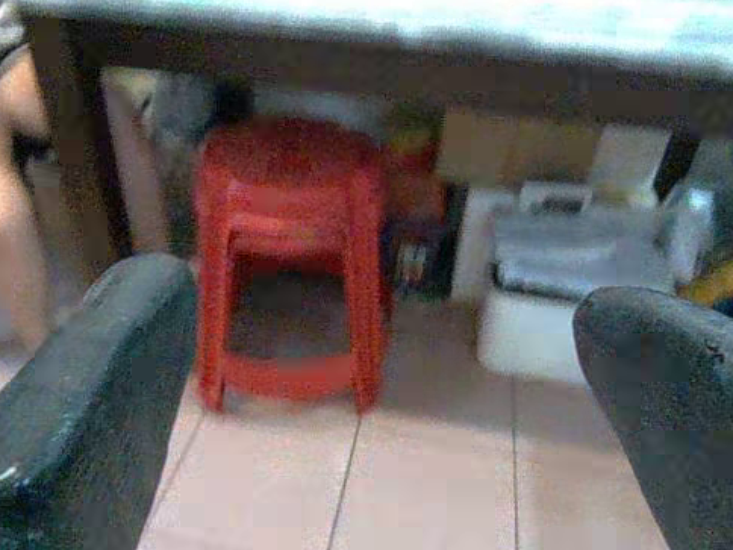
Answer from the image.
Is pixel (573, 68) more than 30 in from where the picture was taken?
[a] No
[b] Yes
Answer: [a]
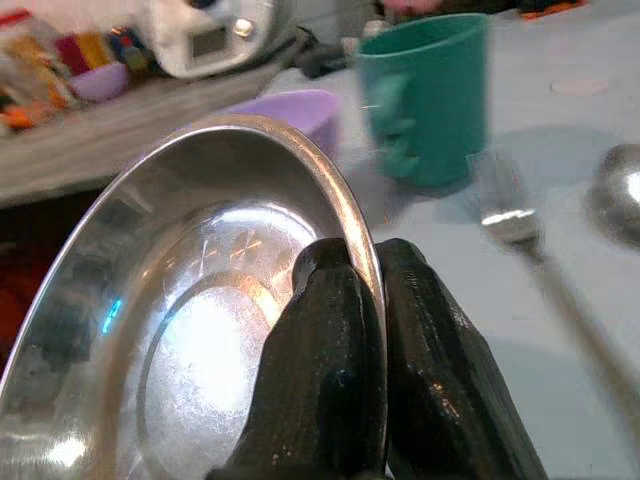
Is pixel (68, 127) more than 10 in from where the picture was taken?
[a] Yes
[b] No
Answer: [a]
